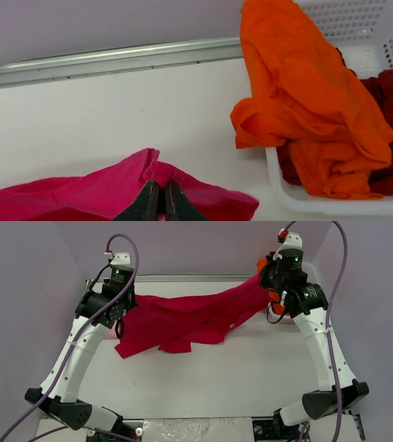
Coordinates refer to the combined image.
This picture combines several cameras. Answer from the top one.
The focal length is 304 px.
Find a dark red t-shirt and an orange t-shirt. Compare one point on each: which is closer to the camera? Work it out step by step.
Dark red t-shirt: pixel (390, 96), depth: about 46.4 cm
Orange t-shirt: pixel (306, 96), depth: about 41.7 cm
Depths: 41.7 < 46.4
Closer to the camera: orange t-shirt
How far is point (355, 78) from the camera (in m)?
0.48
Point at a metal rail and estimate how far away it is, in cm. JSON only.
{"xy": [94, 61], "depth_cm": 64.8}
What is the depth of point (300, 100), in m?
0.42
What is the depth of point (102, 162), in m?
0.56
